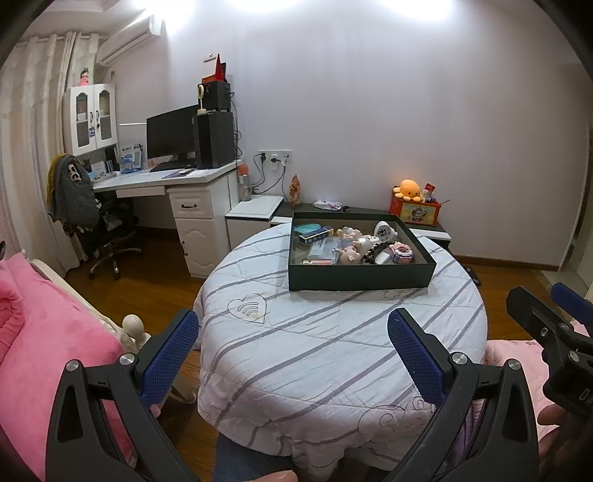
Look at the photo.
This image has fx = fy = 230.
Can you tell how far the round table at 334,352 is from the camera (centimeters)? The round table at 334,352 sits about 28.4 cm away.
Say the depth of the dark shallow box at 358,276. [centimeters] About 38.4 cm from the camera.
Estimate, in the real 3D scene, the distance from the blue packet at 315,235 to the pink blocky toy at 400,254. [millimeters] 192 mm or so.
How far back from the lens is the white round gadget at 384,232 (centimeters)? 54.2 cm or so.
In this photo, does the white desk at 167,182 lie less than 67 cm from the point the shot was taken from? No
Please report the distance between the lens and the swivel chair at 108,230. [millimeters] The camera is 1383 mm from the swivel chair at 108,230.
